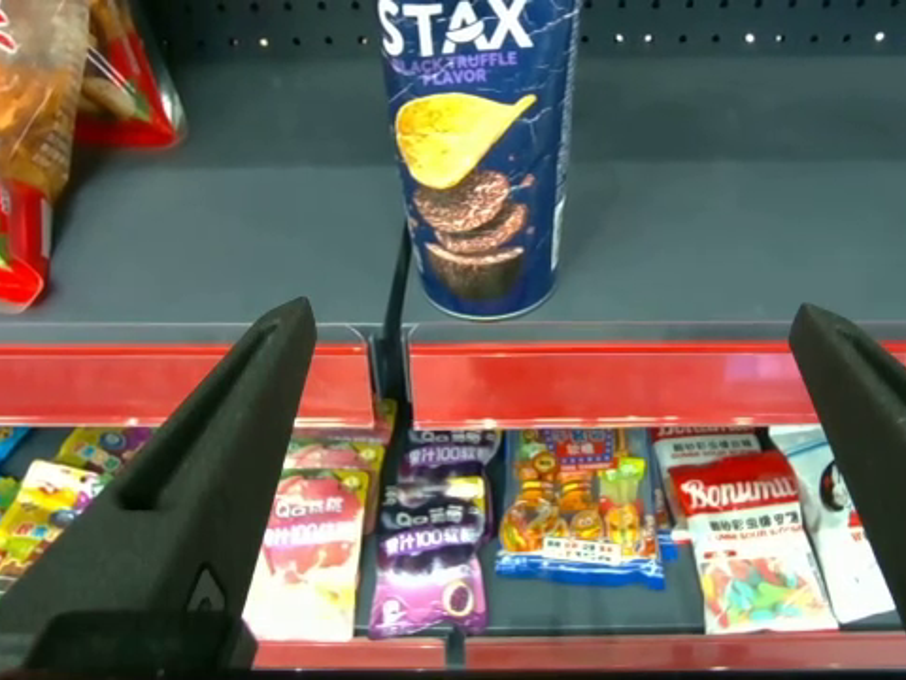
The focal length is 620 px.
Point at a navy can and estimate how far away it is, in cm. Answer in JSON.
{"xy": [476, 53], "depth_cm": 20.1}
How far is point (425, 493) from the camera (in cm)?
65.5
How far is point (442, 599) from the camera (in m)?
0.594
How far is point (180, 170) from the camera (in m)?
0.375
